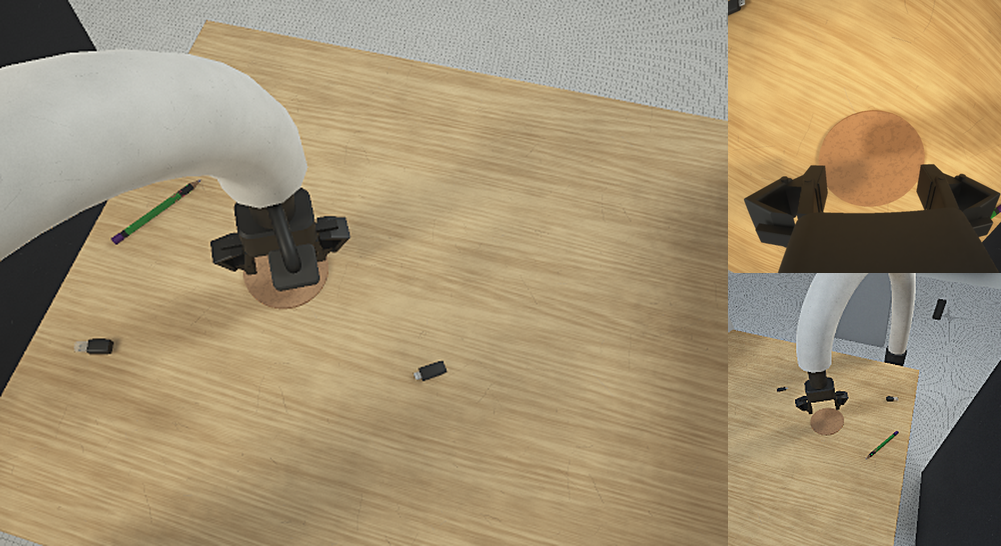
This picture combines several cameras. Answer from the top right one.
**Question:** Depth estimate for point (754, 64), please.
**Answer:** The camera is 5.6 inches from point (754, 64).

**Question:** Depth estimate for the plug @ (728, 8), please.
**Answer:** The camera is 4.5 inches from the plug @ (728, 8).

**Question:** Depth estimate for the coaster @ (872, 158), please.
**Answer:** The camera is 6.9 inches from the coaster @ (872, 158).

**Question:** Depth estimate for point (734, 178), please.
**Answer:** The camera is 7.0 inches from point (734, 178).

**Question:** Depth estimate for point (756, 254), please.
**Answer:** The camera is 8.9 inches from point (756, 254).

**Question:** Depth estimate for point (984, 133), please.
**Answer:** The camera is 7.1 inches from point (984, 133).

